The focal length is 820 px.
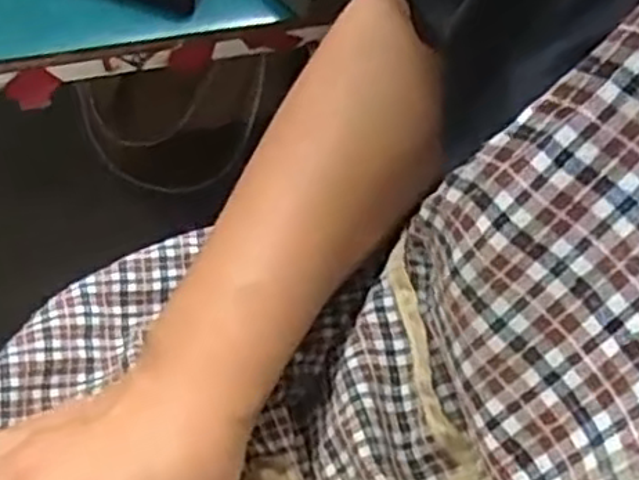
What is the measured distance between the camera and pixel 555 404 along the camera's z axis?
0.230 meters

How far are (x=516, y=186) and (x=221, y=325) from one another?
14.5 centimetres

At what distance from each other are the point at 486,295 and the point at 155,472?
0.133 metres

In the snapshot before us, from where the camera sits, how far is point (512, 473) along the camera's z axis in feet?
0.788

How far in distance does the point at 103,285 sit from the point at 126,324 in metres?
0.024

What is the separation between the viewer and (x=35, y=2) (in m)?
0.396

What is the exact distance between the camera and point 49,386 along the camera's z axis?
38.6 cm

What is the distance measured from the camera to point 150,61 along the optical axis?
43.4 cm

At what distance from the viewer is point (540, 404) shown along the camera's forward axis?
232mm

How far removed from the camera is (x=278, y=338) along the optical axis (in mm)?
330

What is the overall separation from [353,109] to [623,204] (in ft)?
0.574

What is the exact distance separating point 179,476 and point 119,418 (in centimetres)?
3.2

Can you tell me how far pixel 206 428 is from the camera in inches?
11.97

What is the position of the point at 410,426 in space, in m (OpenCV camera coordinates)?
(0.031, 0.069, 0.328)

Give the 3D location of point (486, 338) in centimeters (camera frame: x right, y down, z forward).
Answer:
(4.2, 2.5, 23.5)

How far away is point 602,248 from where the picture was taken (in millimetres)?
215

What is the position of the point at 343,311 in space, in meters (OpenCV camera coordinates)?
(0.008, 0.031, 0.379)
